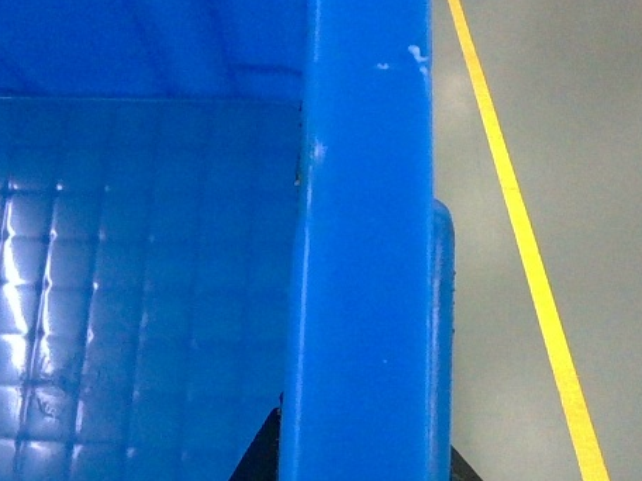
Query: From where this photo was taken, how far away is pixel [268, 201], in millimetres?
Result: 244
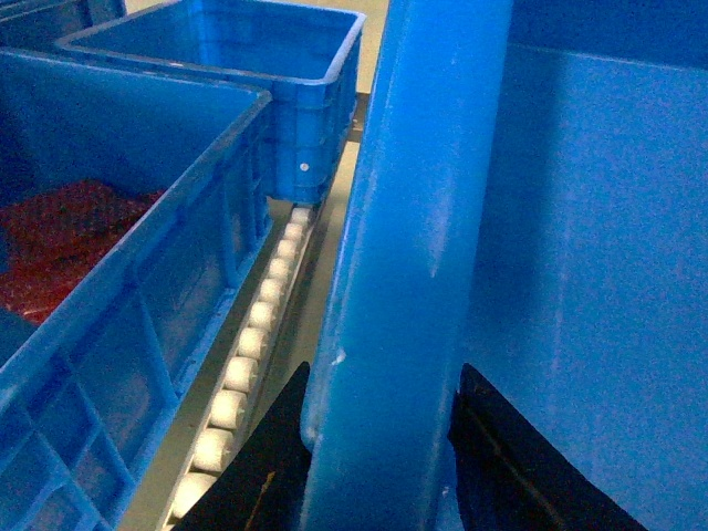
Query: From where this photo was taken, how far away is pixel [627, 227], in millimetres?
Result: 227
